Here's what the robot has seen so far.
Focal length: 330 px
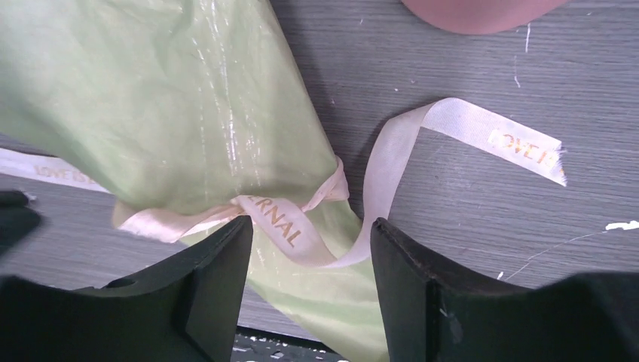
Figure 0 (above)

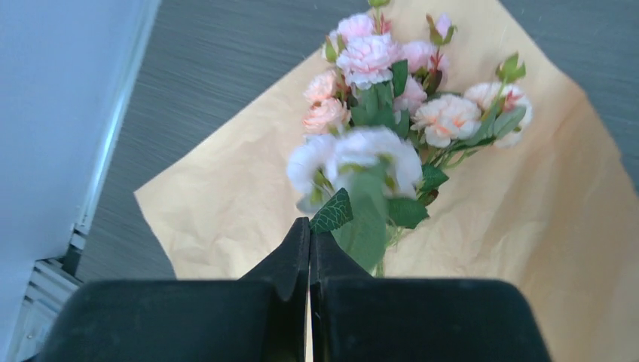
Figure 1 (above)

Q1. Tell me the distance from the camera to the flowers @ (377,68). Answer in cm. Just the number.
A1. 35

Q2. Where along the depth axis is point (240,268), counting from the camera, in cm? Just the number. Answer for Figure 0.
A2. 13

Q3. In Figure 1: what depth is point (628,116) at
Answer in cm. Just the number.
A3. 35

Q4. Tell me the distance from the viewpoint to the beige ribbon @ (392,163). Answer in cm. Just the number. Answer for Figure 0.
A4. 21

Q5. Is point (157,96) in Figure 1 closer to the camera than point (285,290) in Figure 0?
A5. No

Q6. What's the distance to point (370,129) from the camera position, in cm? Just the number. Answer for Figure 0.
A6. 24

